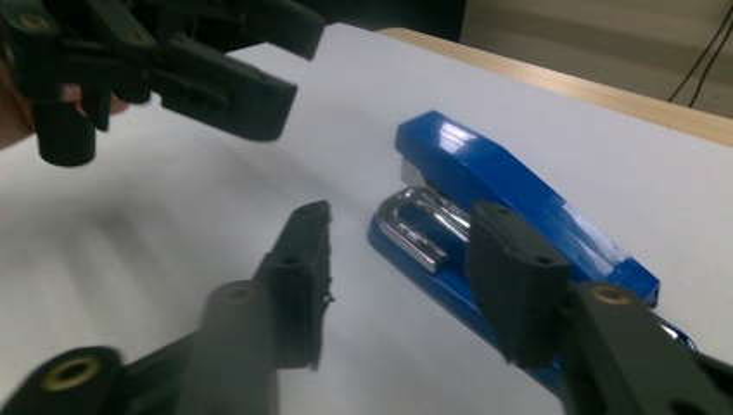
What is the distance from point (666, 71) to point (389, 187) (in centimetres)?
123.6

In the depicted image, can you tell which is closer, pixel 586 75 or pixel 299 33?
pixel 299 33

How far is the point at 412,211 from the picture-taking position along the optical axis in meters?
0.18

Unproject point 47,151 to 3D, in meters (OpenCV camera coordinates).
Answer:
(-0.151, -0.026, 0.177)

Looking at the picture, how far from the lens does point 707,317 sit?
0.492 ft

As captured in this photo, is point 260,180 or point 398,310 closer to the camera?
point 398,310

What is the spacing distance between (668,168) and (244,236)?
25.2 cm

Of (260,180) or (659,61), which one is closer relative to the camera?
(260,180)

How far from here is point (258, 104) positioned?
118mm

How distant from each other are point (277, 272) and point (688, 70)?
136.3cm

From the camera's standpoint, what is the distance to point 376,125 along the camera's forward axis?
11.12 inches

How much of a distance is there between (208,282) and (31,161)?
19.8 centimetres

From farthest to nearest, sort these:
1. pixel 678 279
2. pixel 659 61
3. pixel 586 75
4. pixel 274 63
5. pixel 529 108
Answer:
pixel 586 75 > pixel 659 61 > pixel 274 63 > pixel 529 108 > pixel 678 279

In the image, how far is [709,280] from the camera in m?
0.16

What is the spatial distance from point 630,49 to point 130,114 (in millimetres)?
1305

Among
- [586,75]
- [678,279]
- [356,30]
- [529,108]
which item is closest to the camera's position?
[678,279]

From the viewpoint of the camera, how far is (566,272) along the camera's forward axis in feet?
0.21

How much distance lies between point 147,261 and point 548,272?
18.6 centimetres

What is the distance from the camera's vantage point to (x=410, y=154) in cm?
16.1

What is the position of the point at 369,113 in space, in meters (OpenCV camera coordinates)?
(0.002, -0.074, 0.299)

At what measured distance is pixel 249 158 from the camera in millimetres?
256

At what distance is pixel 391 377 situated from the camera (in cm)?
13.7

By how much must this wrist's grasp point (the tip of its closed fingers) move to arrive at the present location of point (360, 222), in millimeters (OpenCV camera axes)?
(-12, 2, 89)

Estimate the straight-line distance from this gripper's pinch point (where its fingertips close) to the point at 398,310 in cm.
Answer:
6.0

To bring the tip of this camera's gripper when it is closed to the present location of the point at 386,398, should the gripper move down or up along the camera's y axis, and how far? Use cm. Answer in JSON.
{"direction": "down", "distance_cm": 6.1}

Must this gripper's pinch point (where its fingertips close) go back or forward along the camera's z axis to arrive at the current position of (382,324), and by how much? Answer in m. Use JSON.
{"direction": "forward", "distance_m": 0.042}

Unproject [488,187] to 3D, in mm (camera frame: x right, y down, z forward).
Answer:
(45, -7, 138)
